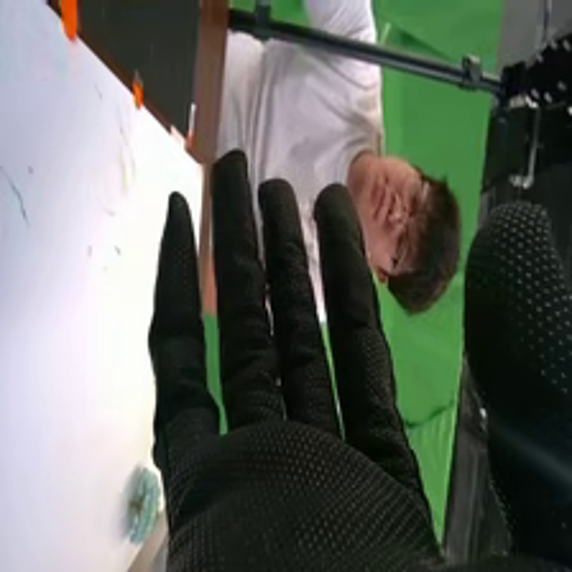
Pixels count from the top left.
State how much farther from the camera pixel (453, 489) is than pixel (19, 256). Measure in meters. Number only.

2.513

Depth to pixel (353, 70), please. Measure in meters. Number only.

0.661

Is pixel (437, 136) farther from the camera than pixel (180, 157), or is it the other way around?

pixel (437, 136)

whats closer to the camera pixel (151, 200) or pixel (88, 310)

pixel (88, 310)

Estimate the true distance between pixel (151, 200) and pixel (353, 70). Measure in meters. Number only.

0.513

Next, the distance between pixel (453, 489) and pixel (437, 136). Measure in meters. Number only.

2.107

